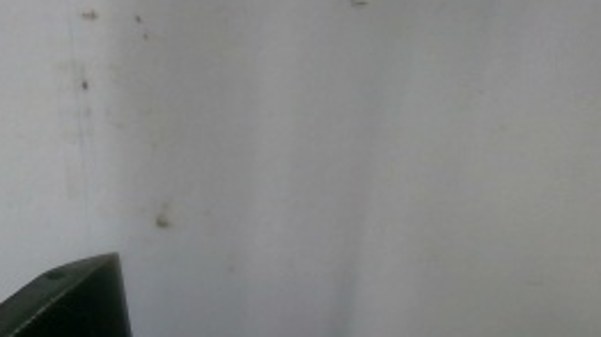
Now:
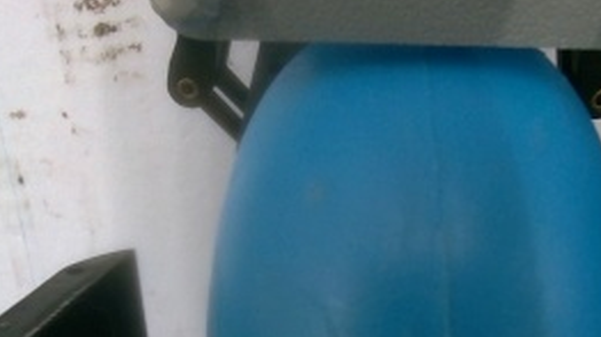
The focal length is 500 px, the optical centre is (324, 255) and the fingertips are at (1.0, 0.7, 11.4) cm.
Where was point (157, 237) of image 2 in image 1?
[218, 155]
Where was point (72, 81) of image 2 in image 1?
out of view
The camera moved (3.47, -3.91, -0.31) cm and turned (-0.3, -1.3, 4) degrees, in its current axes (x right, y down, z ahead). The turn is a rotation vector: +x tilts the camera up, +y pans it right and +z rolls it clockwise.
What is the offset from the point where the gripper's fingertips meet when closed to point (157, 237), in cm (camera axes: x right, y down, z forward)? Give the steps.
Same point in image 1: (218, 155)
Lens distortion: small
Without the rotation = (218, 155) rotated by (0.3, 1.3, -4) degrees = (223, 160)
Shift in y = 160 − 237 = -77 px
Pixels from centre = 160 − 255 = -95 px
Depth = (focal length × move down − pixels from centre × move ahead) / shift = (500 × (-3.91) − (-95) × (-0.31)) / (-77) = (-1955 − 29.45) / (-77) = -1984.45 / (-77) = 25.8 cm
Right of the camera = (x − centre x) × depth / focal length = (157 − 324) × 25.8 / 500 = -8.6 cm
Down from the camera = (y − centre y) × depth / focal length = (237 − 255) × 25.8 / 500 = -0.9 cm
From the fingertips = (right, down, depth) − fingertips = (-8.6, -0.9, 25.8) − (1.0, 0.7, 11.4) = (-9.6, -1.6, 14.4) cm
Between the fingers? no
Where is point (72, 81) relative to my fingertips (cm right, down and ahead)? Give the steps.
Same point in image 1: out of view, so can't triangulate
Depth ≈ 23.4 cm
Right of the camera = (x − centre x) × depth / focal length = (72 − 324) × 23.4 / 500 = -11.8 cm
Down from the camera = (y − centre y) × depth / focal length = (81 − 255) × 23.4 / 500 = -8.1 cm
From the fingertips = (right, down, depth) − fingertips = (-11.8, -8.1, 23.4) − (1.0, 0.7, 11.4) = (-12.8, -8.8, 12.0) cm
Between the fingers? no
